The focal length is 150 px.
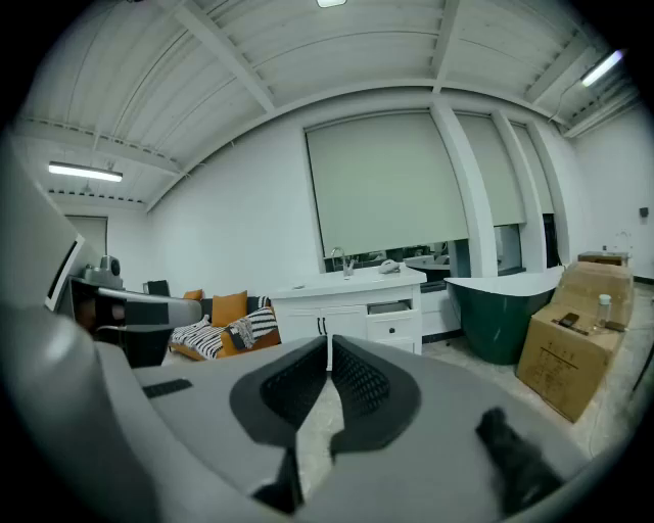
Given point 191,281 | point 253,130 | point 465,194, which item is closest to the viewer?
point 465,194

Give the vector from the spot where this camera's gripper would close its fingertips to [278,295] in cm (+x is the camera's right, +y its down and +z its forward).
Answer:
(-34.2, 18.9, 92.4)

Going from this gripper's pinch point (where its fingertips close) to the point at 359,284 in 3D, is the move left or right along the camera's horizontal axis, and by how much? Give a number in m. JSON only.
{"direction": "right", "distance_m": 0.187}

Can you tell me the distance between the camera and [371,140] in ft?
4.823

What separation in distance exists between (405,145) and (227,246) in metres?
2.454

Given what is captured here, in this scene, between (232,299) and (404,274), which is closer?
(404,274)

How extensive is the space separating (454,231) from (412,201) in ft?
1.793

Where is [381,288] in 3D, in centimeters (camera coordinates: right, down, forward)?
(31.0, 16.1, 86.8)

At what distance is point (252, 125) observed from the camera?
1.493m

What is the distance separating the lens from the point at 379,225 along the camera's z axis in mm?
1515

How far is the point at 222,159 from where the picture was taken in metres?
1.784

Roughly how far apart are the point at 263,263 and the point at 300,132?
162.7 cm

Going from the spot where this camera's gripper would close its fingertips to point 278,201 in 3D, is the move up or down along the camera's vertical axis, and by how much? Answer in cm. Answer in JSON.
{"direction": "up", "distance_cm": 69.6}

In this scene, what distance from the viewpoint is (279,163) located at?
1559 mm

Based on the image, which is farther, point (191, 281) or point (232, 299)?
point (191, 281)

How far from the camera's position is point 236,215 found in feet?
5.621

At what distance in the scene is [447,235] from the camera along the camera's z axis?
135.9 centimetres

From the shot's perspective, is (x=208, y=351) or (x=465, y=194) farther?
(x=465, y=194)

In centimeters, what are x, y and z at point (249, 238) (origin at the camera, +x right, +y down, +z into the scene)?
(-91.5, -26.2, 167.0)

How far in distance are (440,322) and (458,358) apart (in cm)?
37.9

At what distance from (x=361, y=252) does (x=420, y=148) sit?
4.538 feet

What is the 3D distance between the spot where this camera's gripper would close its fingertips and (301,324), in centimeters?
102.4

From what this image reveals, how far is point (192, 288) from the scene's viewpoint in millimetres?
2011

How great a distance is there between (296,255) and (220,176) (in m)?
1.724

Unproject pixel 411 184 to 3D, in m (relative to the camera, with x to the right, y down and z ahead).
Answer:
(0.867, -0.806, 1.412)

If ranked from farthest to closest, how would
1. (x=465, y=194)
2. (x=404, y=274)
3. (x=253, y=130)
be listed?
1. (x=253, y=130)
2. (x=465, y=194)
3. (x=404, y=274)

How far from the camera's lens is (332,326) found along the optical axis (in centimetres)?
98.7
